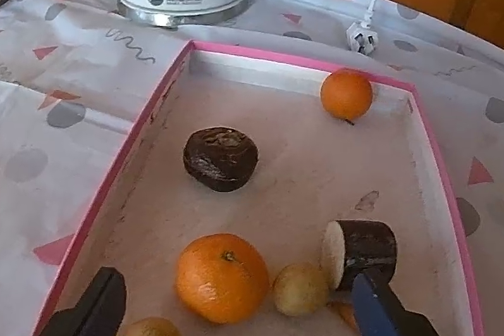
To push the big orange at [222, 276] toward the small yellowish fruit at [300, 289], which side of the big orange at [222, 276] does my hand go on, left or right, from the camera's view?
left
Suppose a tracker confused the two and placed the big orange at [222, 276] at the small yellowish fruit at [300, 289]'s location. In the image, is its error toward the right or left?
right
If this photo were converted to a disparity image with closer points shown lighter, which would be lighter, the small yellowish fruit at [300, 289] or the small orange at [346, 93]?
the small yellowish fruit
Should a planner that only sees the right half of the picture be able to grasp the small orange at [346, 93]?
yes
Rebuilding this photo as paper cutout layers, should the big orange at [222, 276] be placed behind the small orange at [346, 93]?
no
